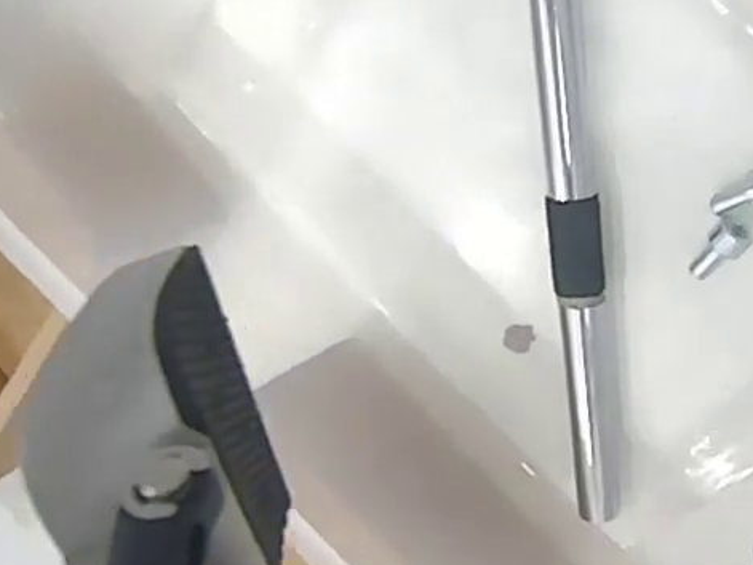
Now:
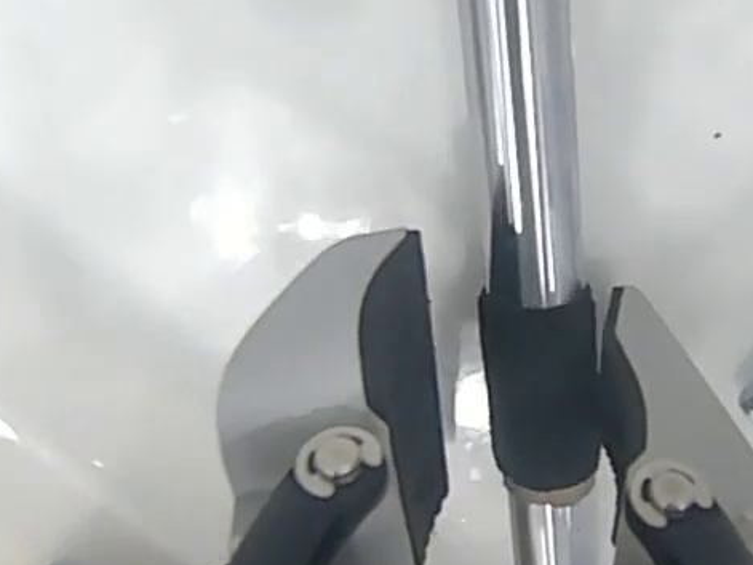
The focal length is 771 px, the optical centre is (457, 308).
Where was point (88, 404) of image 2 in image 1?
[349, 249]
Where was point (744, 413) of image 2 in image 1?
[687, 277]
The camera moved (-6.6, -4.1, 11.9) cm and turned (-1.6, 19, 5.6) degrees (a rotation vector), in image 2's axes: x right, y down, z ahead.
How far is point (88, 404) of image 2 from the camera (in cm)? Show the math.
In image 1: (349, 249)
Lens distortion: small
With the camera's turn undone = (349, 249) rotated by (1.6, -19, -5.6) degrees = (57, 245)
Shift in y = 245 − 404 = -159 px
Pixels from centre = 245 − 308 = -63 px
Depth = (focal length × move down − pixels from centre × move ahead) ÷ shift = (771 × (-4.1) − (-63) × 11.9) ÷ (-159) = (-3161.1 − (-749.7)) ÷ (-159) = -2411.4 ÷ (-159) = 15.2 cm
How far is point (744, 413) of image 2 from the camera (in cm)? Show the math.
In image 1: (687, 277)
Lens distortion: small
With the camera's turn undone = (687, 277) rotated by (1.6, -19, -5.6) degrees = (420, 248)
Shift in x = 420 − 744 = -324 px
Pixels from centre = 420 − 457 = -37 px
Depth = (focal length × move right − pixels from centre × move ahead) ÷ shift = (771 × (-6.6) − (-37) × 11.9) ÷ (-324) = (-5088.6 − (-440.3)) ÷ (-324) = -4648.3 ÷ (-324) = 14.3 cm
